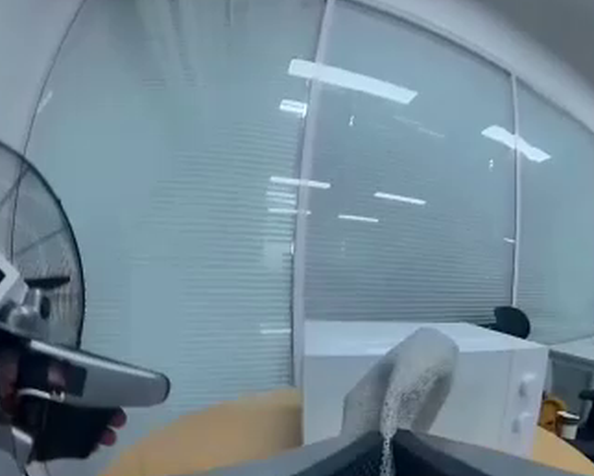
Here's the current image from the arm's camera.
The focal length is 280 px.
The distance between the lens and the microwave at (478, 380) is 13.2 inches.
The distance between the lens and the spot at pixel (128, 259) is 36.7 inches.
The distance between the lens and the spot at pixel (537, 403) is 12.5 inches.
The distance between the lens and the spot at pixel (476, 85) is 47.7 inches.
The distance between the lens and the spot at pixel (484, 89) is 47.9 inches.
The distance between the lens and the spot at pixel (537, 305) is 44.0 inches.
